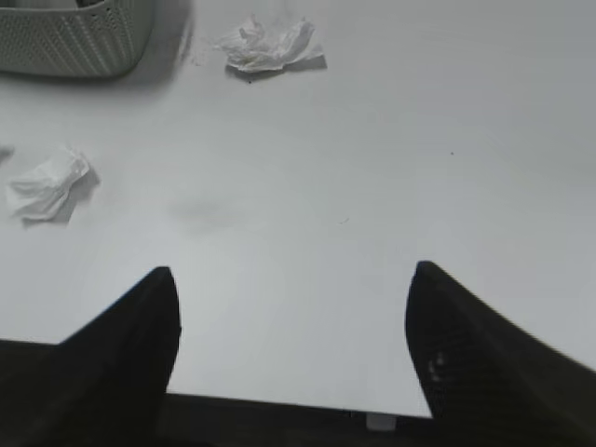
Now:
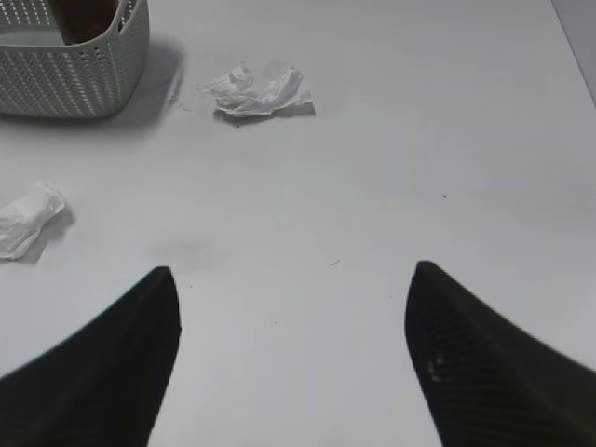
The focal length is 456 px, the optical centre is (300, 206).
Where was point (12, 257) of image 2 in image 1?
[45, 218]
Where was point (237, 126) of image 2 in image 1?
[248, 82]
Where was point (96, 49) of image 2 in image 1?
[108, 10]
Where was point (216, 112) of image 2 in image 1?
[228, 67]
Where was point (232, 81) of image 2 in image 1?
[242, 36]
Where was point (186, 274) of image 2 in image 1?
[207, 231]
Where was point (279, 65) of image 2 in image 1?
[290, 14]
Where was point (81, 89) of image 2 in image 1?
[95, 51]
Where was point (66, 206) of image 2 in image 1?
[90, 168]
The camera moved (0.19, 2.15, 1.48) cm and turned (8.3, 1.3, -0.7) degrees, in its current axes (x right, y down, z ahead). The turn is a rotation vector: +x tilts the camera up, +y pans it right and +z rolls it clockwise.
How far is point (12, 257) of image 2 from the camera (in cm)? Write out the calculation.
In image 1: (45, 218)
Lens distortion: small
With the camera's turn undone = (45, 218) rotated by (-8.3, -1.3, 0.7) degrees = (27, 282)
Disparity in y = 282 - 257 = 25 px
Pixels from centre = 282 - 206 = 76 px
Depth = (focal length * move down - pixels from centre * move ahead) / disparity = (456 * 2.15 - 76 * 1.48) / 25 = (980.4 - 112.48) / 25 = 867.92 / 25 = 34.7 cm
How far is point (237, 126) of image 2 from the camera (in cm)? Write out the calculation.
In image 1: (248, 82)
Lens distortion: small
With the camera's turn undone = (248, 82) rotated by (-8.3, -1.3, 0.7) degrees = (240, 150)
Disparity in y = 150 - 126 = 24 px
Pixels from centre = 150 - 206 = -56 px
Depth = (focal length * move down - pixels from centre * move ahead) / disparity = (456 * 2.15 - (-56) * 1.48) / 24 = (980.4 - (-82.88)) / 24 = 1063.28 / 24 = 44.3 cm
